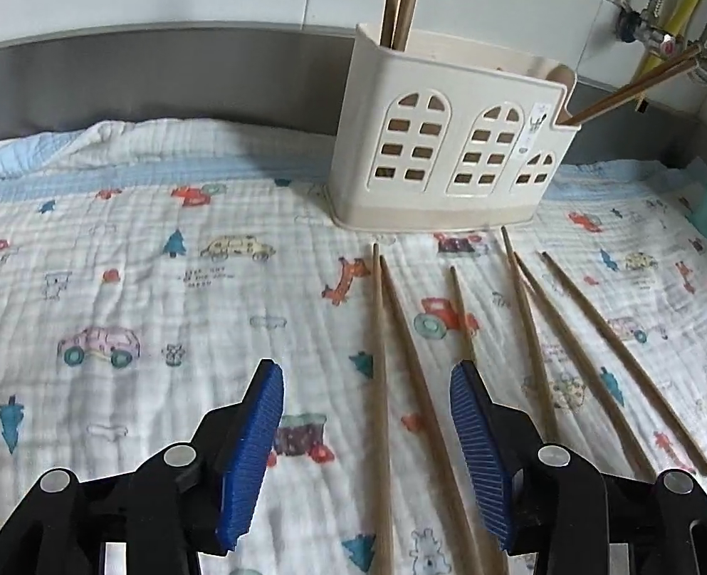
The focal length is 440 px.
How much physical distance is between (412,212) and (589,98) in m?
0.31

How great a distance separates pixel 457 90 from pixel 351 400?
0.20 metres

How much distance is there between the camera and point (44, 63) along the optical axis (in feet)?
0.89

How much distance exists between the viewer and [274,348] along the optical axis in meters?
0.24

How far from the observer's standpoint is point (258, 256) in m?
0.29

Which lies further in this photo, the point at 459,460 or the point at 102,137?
the point at 102,137

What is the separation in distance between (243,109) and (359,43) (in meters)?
0.15

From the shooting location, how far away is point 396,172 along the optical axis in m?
0.30

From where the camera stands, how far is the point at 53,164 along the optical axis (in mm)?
306

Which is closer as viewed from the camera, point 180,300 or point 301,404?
point 301,404

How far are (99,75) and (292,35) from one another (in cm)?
17.2

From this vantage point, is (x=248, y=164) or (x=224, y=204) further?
(x=248, y=164)

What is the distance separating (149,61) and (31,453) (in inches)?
11.99

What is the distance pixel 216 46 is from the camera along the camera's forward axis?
311 millimetres

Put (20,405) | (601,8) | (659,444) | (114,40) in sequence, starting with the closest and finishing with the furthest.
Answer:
(20,405), (659,444), (114,40), (601,8)

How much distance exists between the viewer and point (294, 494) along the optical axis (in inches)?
7.50

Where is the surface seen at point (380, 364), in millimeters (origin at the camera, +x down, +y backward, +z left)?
(44, -248, -15)

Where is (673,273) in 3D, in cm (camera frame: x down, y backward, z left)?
(-0.9, -37.4, -33.6)

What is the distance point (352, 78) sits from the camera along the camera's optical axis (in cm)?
27.4

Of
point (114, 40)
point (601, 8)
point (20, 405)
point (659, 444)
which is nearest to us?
point (20, 405)

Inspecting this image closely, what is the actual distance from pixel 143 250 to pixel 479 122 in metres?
0.24

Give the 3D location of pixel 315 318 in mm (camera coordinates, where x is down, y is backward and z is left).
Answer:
(19, -265, 23)

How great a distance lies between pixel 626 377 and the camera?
274 mm
